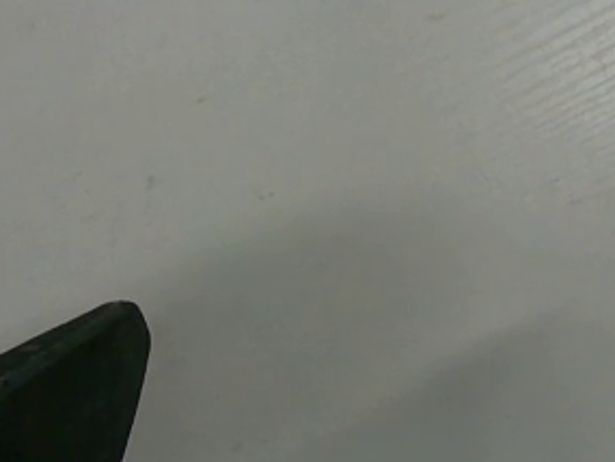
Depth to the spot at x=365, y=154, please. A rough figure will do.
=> 8 inches
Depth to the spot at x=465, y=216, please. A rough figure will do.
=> 8 inches
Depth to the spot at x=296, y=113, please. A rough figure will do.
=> 8 inches
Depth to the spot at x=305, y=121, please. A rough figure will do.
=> 8 inches
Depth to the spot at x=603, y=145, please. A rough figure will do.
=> 8 inches
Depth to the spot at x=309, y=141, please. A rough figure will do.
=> 8 inches
